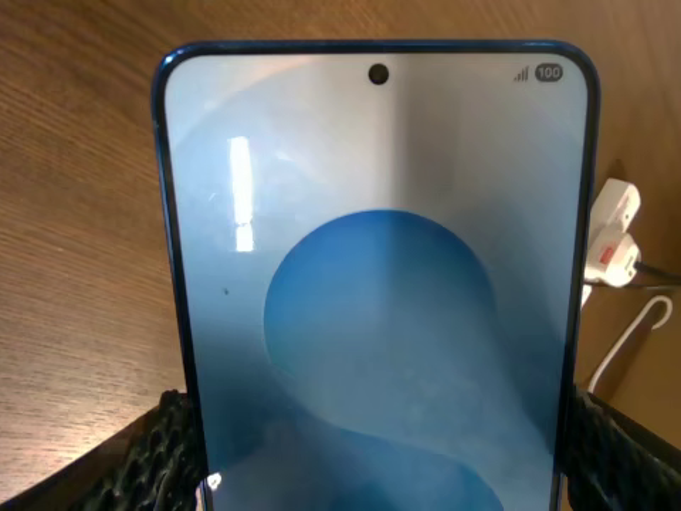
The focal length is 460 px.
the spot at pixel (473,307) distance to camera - 8.6 centimeters
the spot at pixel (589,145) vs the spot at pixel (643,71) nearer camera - the spot at pixel (589,145)
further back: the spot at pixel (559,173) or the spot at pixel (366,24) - the spot at pixel (366,24)
